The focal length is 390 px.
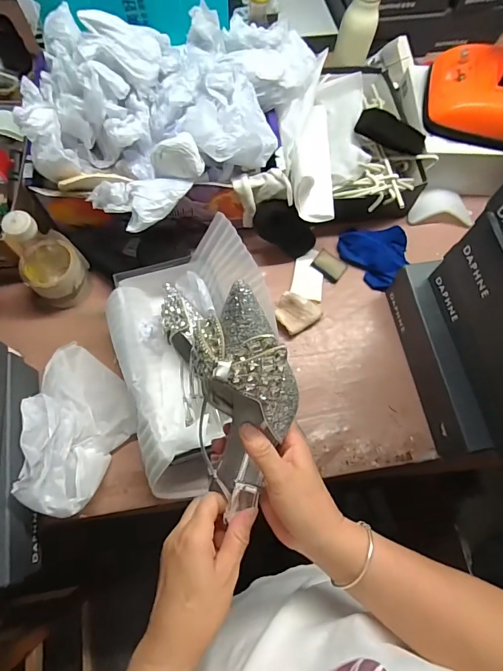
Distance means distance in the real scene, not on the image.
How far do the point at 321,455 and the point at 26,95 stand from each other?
0.66 meters

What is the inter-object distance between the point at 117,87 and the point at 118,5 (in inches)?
7.74

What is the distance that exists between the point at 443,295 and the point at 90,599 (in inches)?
45.00

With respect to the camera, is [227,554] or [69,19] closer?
[227,554]

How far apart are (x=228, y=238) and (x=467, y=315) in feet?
1.15

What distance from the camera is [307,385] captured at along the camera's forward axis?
666 mm

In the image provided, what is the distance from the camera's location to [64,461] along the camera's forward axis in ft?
1.82

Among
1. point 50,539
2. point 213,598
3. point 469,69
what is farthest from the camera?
point 50,539

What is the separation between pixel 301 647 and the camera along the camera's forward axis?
1.001 ft

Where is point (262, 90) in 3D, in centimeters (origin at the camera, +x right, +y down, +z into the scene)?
(1.8, -38.7, 62.3)

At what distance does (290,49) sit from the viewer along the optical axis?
2.037ft

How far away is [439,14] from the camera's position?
2.807 feet

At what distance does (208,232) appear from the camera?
0.60 metres

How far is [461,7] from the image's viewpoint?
0.84 meters

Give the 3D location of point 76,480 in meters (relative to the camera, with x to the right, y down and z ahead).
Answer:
(-0.244, 0.203, 0.552)

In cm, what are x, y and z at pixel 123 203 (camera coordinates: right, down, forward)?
(-18.9, -19.5, 58.1)

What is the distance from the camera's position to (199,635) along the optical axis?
0.30 m

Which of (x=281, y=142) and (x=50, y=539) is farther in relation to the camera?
(x=50, y=539)

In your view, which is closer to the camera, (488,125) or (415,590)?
(415,590)

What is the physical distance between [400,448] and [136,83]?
0.68m

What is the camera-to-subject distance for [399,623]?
31.8 cm

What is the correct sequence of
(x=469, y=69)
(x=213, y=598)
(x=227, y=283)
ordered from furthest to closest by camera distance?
(x=469, y=69) → (x=227, y=283) → (x=213, y=598)

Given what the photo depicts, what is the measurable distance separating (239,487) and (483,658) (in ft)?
0.72
